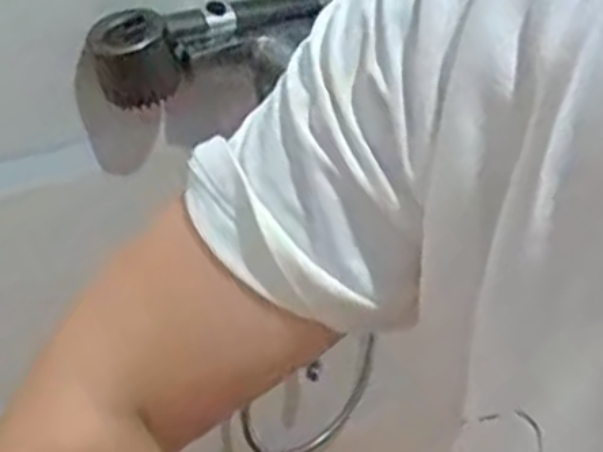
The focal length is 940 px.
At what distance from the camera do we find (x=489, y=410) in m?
0.299

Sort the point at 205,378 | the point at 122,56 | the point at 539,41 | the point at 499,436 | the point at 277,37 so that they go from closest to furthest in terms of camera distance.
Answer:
the point at 539,41 → the point at 499,436 → the point at 205,378 → the point at 122,56 → the point at 277,37

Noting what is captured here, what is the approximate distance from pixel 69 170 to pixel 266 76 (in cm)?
28.6

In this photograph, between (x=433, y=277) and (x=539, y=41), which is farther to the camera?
(x=433, y=277)

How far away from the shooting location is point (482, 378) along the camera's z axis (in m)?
0.300

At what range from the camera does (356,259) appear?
317mm

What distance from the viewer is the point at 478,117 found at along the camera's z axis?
27.8 centimetres

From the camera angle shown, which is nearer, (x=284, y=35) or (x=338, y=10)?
(x=338, y=10)

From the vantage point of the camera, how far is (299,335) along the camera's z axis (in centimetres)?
34.5

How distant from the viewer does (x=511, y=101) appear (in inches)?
10.75

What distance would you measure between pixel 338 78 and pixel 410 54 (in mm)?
26

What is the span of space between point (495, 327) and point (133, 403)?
136 mm

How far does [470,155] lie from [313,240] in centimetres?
6.3

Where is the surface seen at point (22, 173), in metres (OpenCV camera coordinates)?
(-0.299, -0.057, 0.996)

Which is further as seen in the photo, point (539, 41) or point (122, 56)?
point (122, 56)

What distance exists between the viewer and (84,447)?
35.2cm

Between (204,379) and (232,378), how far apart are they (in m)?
0.011

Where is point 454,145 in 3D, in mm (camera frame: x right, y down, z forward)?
(46, -24, 284)

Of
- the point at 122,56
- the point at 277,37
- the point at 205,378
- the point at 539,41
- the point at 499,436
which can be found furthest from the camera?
the point at 277,37

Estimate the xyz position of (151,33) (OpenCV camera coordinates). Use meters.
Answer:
(-0.133, -0.171, 0.829)

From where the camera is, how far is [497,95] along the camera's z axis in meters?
0.275

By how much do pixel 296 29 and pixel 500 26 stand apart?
642 millimetres

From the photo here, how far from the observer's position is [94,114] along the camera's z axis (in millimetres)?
915
